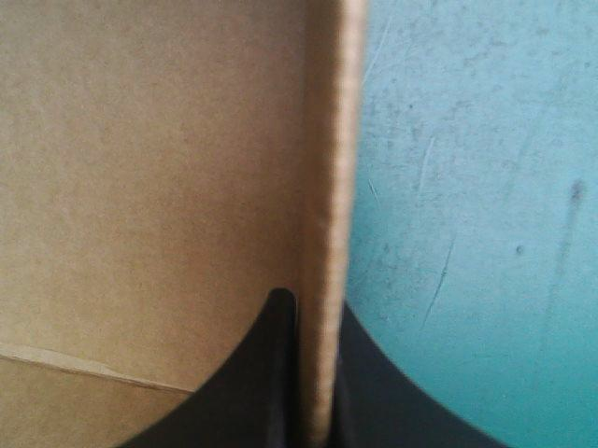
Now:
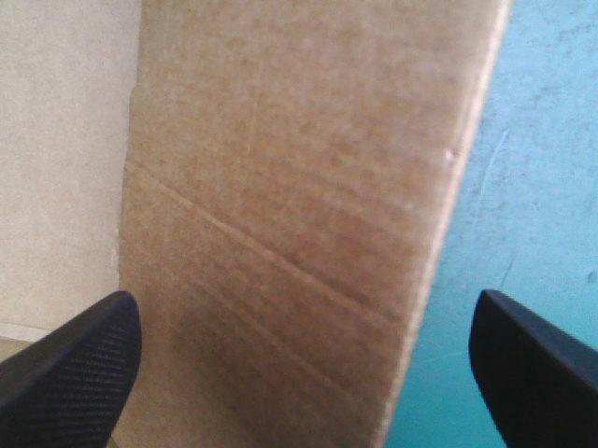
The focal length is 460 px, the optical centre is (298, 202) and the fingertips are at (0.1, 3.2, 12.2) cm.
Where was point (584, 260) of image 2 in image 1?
[511, 236]
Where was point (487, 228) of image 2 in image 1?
[429, 215]
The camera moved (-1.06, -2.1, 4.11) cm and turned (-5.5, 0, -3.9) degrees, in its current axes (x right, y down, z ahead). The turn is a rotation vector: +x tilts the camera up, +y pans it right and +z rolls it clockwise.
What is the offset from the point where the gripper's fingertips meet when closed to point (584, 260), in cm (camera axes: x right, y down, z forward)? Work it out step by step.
In image 1: (511, 236)
Lens distortion: small
Without the rotation = (511, 236) rotated by (5.5, 0, 3.9) degrees = (509, 206)
Parallax in x = 509 - 584 = -75 px
Pixels from centre = 509 - 298 = 211 px
Depth = (focal length · move right - pixels from centre · move ahead) / parallax = (460 · (-1.06) - 211 · 4.11) / (-75) = (-487.6 - 867.21) / (-75) = -1354.81 / (-75) = 18.1 cm
Right of the camera ≈ 11.1 cm
Down from the camera ≈ 2.3 cm
From the fingertips = (right, down, depth) - fingertips = (11.1, 2.3, 18.1) - (0.1, 3.2, 12.2) = (11.0, -0.9, 5.9) cm
Between the fingers? no
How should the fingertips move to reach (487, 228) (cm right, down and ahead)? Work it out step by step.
In image 1: (429, 215)
Lens distortion: small
Without the rotation = (429, 215) rotated by (5.5, 0, 3.9) degrees = (429, 180)
Parallax in x = 429 - 487 = -58 px
Pixels from centre = 429 - 298 = 131 px
Depth = (focal length · move right - pixels from centre · move ahead) / parallax = (460 · (-1.06) - 131 · 4.11) / (-58) = (-487.6 - 538.41) / (-58) = -1026.01 / (-58) = 17.7 cm
Right of the camera = (x - centre x) · depth / focal length = (487 - 298) · 17.7 / 460 = 7.3 cm
Down from the camera = (y - centre y) · depth / focal length = (228 - 202) · 17.7 / 460 = 1.0 cm
From the fingertips = (right, down, depth) - fingertips = (7.3, 1.0, 17.7) - (0.1, 3.2, 12.2) = (7.2, -2.2, 5.5) cm
Between the fingers? no
